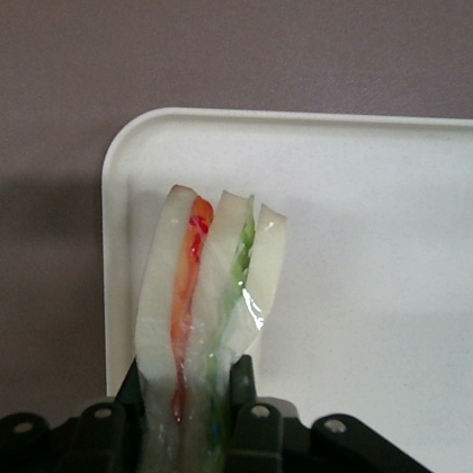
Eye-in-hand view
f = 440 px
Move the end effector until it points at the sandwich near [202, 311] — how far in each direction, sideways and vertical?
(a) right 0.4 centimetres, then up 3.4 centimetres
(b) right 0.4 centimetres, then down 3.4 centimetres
a
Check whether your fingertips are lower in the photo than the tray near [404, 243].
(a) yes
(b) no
a
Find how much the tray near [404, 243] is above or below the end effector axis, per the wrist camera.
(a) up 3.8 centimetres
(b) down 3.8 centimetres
a
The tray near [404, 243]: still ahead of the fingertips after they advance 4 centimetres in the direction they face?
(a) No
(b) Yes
b
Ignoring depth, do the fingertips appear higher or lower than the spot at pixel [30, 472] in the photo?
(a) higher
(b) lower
a
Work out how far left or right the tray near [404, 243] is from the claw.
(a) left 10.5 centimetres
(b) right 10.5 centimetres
b
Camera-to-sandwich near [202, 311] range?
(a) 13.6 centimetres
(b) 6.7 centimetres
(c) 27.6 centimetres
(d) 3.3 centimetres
a
